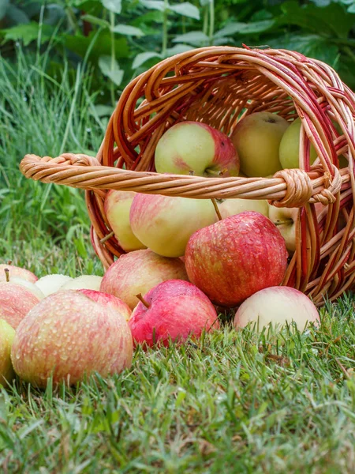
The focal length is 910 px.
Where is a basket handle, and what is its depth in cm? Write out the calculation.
Position in the image: (185, 184)
Opposite edges: (20, 167), (346, 186)
Span in the image = √((346 - 20)² + (186 - 167)²) = 327 px
Real span ≈ 24.0 cm
Depth = focal length × real span / span in the image = 910 × 24.0 / 327 = 66.8 cm
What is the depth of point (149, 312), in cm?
67.4
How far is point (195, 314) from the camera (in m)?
0.676
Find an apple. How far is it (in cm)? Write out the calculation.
Position in the image: (71, 340)
Opposite edges: (13, 347), (129, 333)
Span in the image = √((129 - 13)² + (347 - 333)²) = 117 px
Real span ≈ 7.8 cm
Depth = focal length × real span / span in the image = 910 × 7.8 / 117 = 60.7 cm
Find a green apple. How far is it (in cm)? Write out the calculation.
Position in the image: (169, 221)
Opposite edges: (131, 224), (216, 216)
Span in the image = √((216 - 131)² + (224 - 216)²) = 85 px
Real span ≈ 7.0 cm
Depth = focal length × real span / span in the image = 910 × 7.0 / 85 = 74.9 cm
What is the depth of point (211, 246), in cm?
70.1
